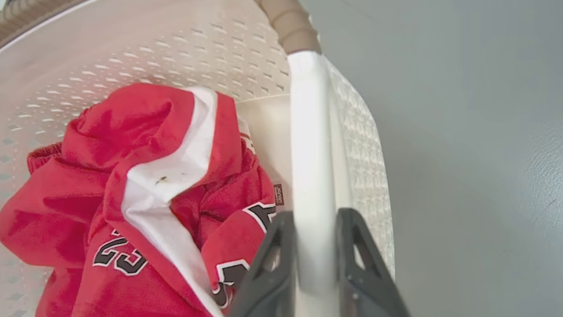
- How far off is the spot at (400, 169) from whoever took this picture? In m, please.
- Roughly 0.411 m.
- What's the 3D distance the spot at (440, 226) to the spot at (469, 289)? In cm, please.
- Roughly 6.9 cm.
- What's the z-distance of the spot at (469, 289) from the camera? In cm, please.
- Roughly 37.5 cm.
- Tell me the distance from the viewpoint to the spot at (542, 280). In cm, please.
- Roughly 34.2 cm.
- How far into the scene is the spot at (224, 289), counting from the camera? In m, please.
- Roughly 0.205 m.
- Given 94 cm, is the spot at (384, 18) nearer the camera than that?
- Yep.
